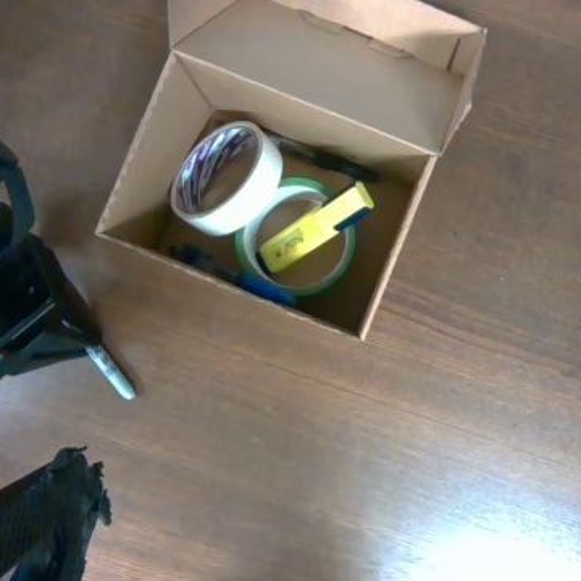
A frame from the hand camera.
Q1. What's the distance from the claw tips to the pen located at (113, 375)?
(A) 391 millimeters
(B) 253 millimeters
A1. A

